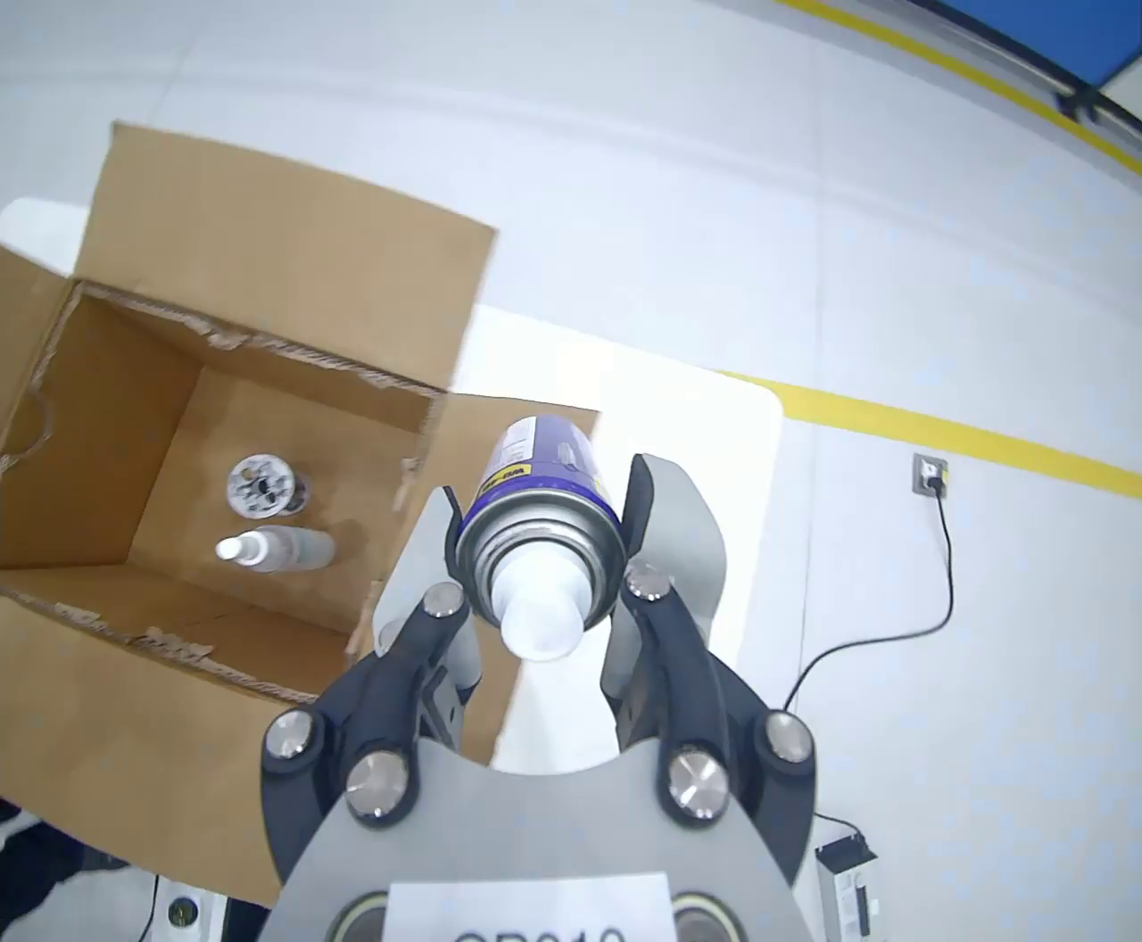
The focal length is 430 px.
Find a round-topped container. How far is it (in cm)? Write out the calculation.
Position in the image: (260, 488)
Edge pixels: (225, 491), (303, 481)
Span in pixels = √((303 - 225)² + (491 - 481)²) = 79 px
Real span ≈ 6.6 cm
Depth = focal length · real span / span in pixels = 430 · 6.6 / 79 = 35.9 cm
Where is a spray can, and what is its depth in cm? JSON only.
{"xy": [538, 474], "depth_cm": 10.9}
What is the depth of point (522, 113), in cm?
117.4
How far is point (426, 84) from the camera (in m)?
1.167
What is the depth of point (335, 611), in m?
0.415
